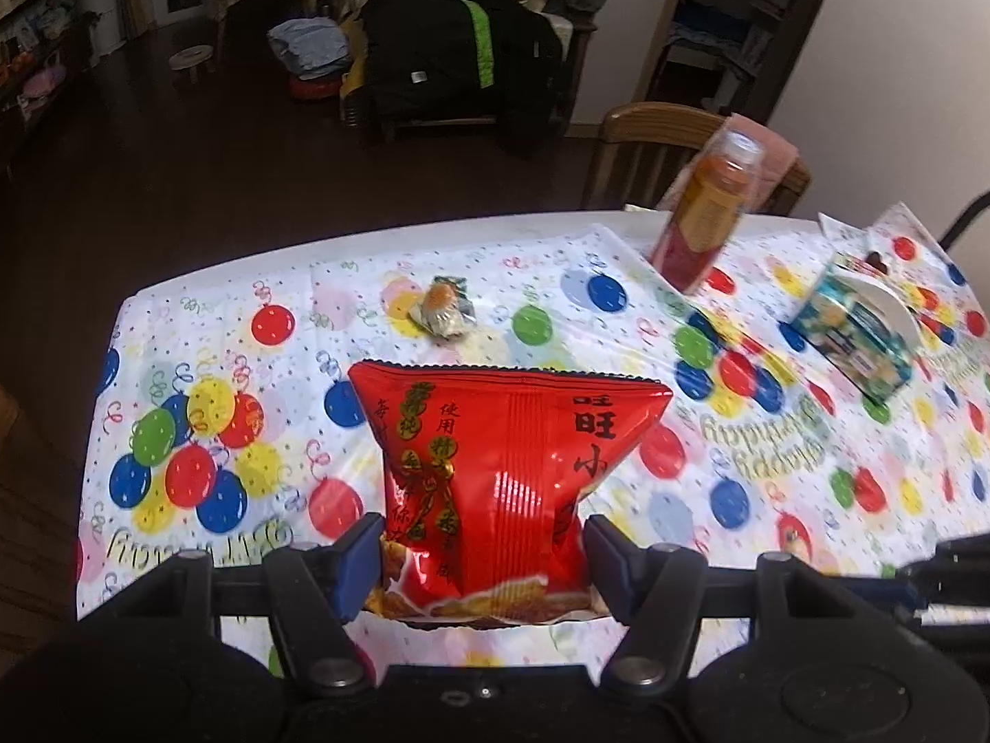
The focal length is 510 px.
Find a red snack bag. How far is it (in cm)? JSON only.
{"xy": [493, 456], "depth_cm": 13.4}
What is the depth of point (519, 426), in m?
0.140
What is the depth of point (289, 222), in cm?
151.6
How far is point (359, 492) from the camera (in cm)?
35.9
